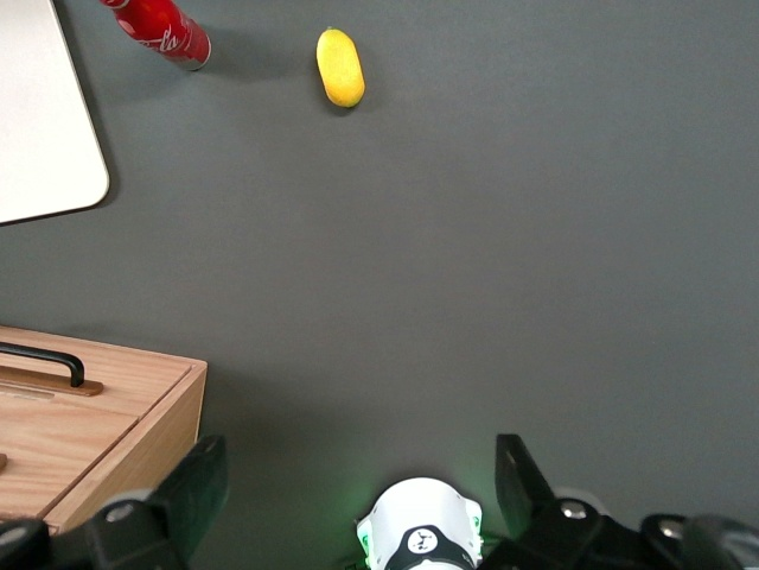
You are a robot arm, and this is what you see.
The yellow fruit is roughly 5 cm across.
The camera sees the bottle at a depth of 43 cm.
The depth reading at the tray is 54 cm.
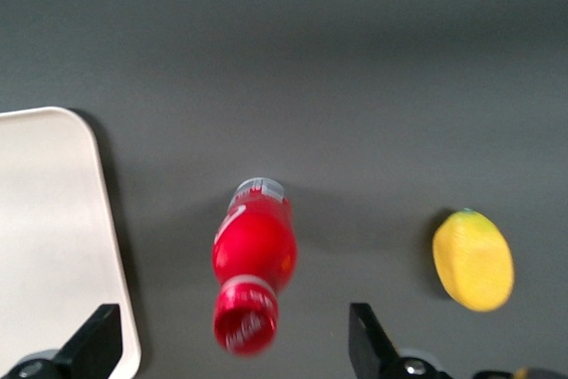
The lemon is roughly 6 cm across.
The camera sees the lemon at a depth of 29 cm.
